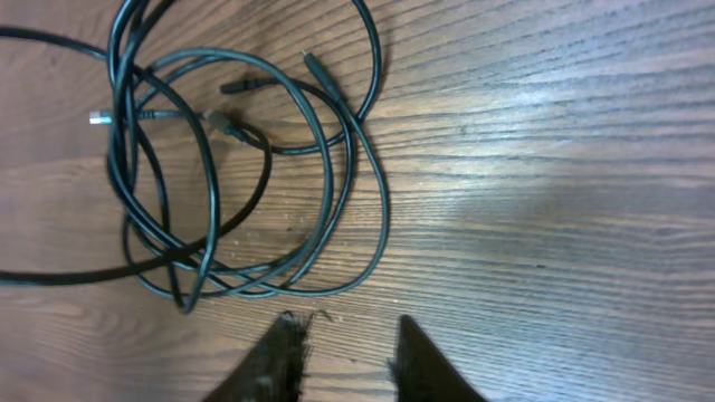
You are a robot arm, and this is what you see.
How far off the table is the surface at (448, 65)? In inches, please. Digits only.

0.0

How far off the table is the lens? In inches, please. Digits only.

7.7

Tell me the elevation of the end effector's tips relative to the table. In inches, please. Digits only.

4.6

